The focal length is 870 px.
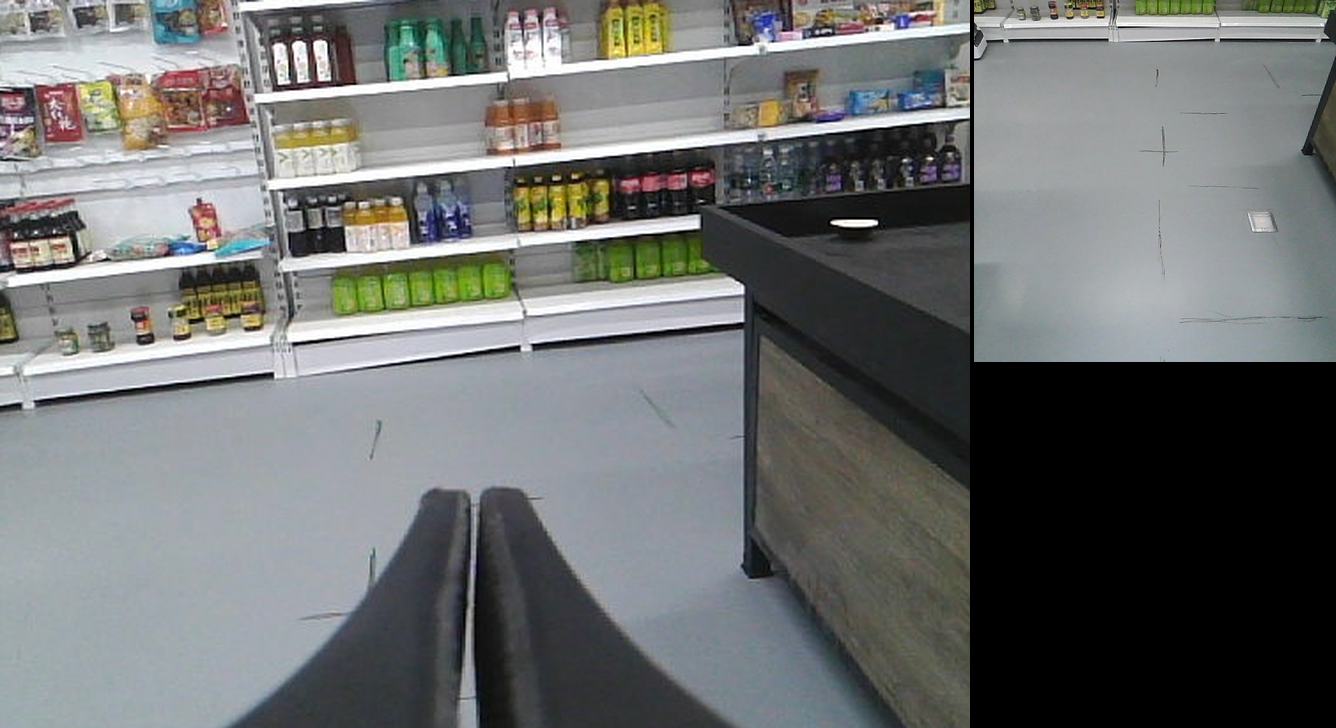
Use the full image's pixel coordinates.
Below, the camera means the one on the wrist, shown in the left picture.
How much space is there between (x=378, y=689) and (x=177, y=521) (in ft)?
7.70

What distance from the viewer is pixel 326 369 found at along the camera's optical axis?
3296 mm

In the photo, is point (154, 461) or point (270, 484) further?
point (154, 461)

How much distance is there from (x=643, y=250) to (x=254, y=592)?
2.18m

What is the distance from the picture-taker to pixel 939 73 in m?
3.42

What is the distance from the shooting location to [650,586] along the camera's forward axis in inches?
71.10

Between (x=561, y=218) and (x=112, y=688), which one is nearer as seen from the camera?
(x=112, y=688)

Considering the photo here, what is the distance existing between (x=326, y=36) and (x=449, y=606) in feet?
10.58

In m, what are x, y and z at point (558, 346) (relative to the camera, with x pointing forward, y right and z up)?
(3.353, 0.279, 0.067)

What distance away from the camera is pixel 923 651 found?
115.7cm

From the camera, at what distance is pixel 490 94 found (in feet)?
11.21

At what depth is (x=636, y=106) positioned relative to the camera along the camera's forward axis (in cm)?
348.3

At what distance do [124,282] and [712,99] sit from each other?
2.47m

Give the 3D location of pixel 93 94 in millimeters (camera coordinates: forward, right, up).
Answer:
(3254, -1462, 1010)

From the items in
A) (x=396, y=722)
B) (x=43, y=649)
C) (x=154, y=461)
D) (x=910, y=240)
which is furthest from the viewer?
(x=154, y=461)

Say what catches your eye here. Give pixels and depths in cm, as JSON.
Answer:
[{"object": "small dark dish", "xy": [855, 226], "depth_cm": 156.1}, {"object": "black-topped desk", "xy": [919, 309], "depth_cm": 94.8}]

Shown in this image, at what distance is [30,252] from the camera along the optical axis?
10.381ft

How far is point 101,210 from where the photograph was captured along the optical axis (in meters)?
3.44
